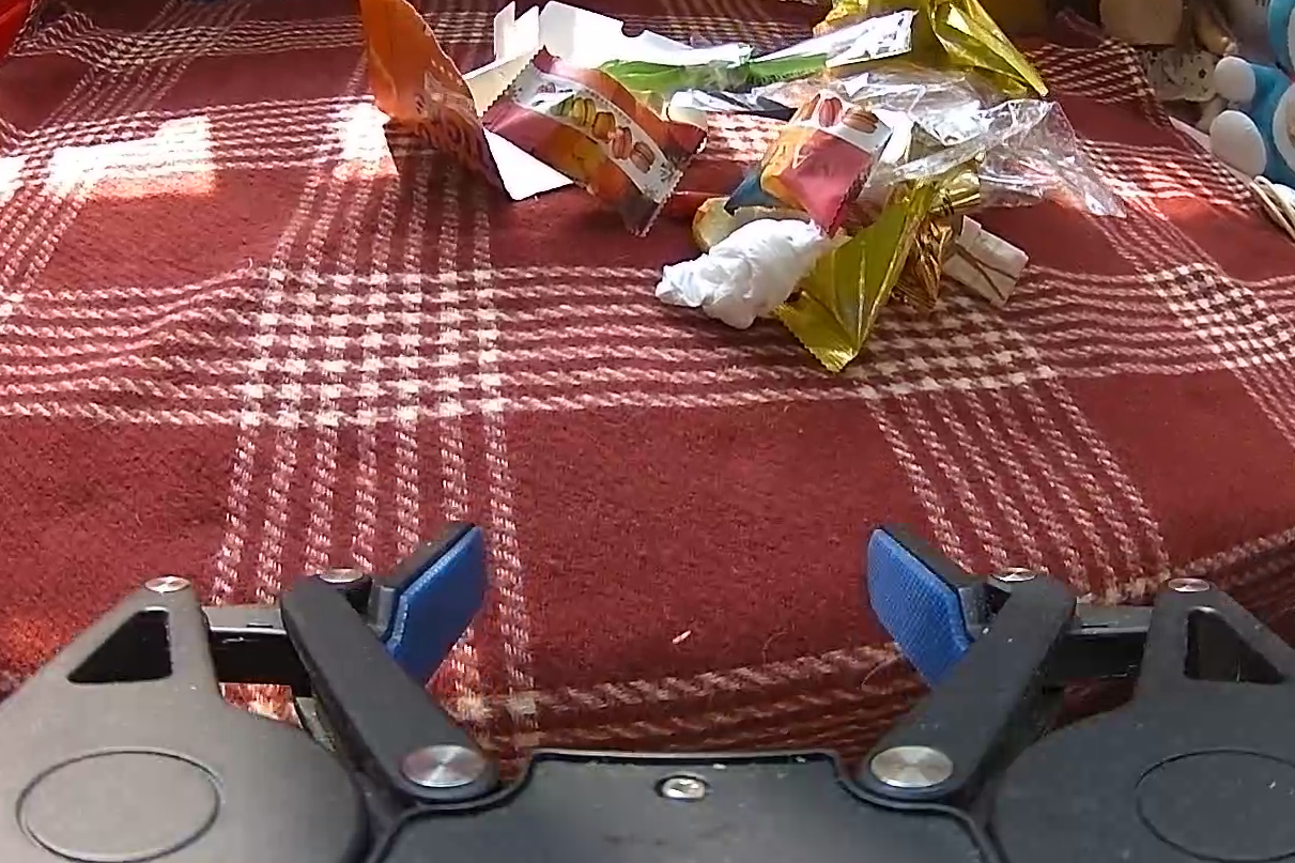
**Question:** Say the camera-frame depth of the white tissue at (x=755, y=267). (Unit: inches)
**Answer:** approximately 10.6 in

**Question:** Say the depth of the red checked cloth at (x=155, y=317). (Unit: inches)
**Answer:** approximately 9.6 in

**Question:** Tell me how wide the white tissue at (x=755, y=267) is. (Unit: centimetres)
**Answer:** approximately 3.0 cm

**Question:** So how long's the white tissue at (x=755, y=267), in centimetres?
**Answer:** approximately 5.3 cm

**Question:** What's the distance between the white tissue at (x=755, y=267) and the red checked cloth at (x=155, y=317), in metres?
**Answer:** approximately 0.218 m

